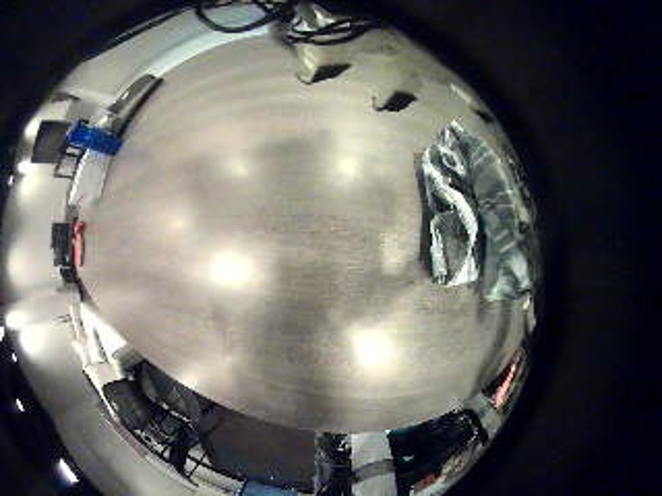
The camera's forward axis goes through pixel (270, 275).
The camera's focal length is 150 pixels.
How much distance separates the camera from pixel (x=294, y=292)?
176mm

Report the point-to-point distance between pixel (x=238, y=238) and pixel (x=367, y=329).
190mm

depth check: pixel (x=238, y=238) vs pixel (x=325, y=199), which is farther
pixel (x=238, y=238)

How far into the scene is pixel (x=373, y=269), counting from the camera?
151mm

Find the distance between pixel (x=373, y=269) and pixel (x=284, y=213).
118mm

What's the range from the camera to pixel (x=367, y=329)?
157mm

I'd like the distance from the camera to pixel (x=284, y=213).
170mm

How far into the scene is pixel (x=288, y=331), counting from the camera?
182mm

